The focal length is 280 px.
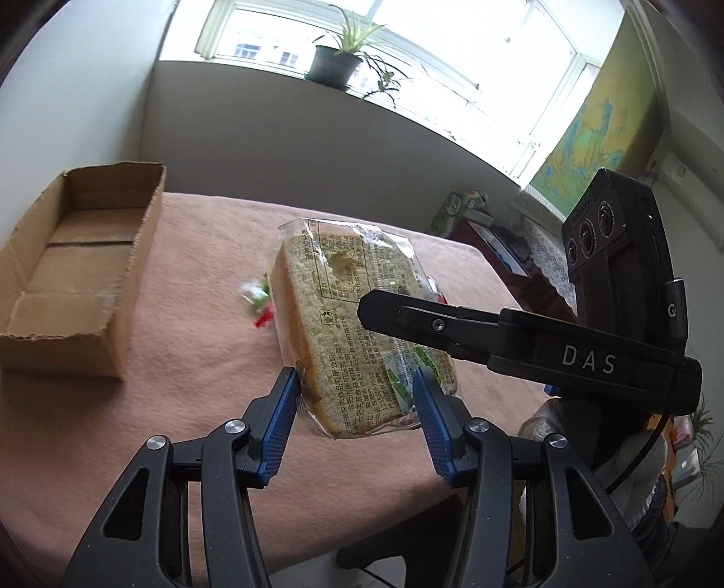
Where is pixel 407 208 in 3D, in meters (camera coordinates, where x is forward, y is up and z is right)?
(1.023, 0.354, 0.194)

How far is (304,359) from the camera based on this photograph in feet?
0.355

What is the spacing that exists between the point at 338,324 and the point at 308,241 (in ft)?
0.141

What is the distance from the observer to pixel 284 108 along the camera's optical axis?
613 mm

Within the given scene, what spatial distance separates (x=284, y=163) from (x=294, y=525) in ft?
2.758

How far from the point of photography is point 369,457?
19.7 centimetres

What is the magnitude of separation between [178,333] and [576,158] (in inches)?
68.24

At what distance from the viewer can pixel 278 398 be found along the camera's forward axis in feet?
0.287

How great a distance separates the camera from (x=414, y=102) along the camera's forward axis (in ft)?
4.477

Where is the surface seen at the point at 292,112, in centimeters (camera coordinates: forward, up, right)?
(62.9, 52.1, -17.9)

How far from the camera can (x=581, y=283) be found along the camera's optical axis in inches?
4.42

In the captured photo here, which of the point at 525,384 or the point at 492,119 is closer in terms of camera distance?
the point at 525,384

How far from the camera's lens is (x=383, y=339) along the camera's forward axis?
125 millimetres

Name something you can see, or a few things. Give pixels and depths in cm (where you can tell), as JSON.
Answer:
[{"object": "tablecloth", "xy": [181, 281], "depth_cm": 23.6}, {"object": "cardboard box", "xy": [68, 272]}, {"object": "bagged bread loaf", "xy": [349, 317], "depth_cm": 11.9}]

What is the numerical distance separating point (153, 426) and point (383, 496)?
0.176 metres

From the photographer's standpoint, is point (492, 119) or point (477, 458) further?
point (492, 119)

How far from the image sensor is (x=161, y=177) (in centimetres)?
23.3

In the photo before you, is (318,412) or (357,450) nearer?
(318,412)
